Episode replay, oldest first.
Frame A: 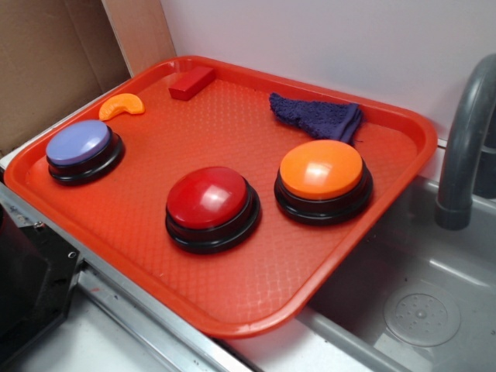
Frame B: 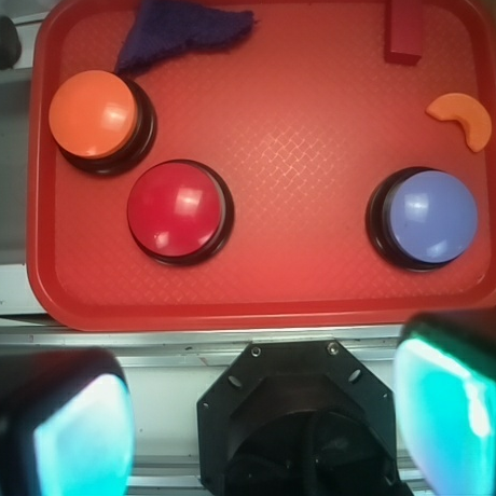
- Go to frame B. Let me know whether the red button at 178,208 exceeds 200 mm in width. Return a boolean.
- false
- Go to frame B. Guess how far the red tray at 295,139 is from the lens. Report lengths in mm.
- In camera coordinates, the red tray at 295,139 has a depth of 302 mm.
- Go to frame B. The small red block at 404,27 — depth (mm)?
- Measured from the camera, the small red block at 404,27 is 300 mm away.
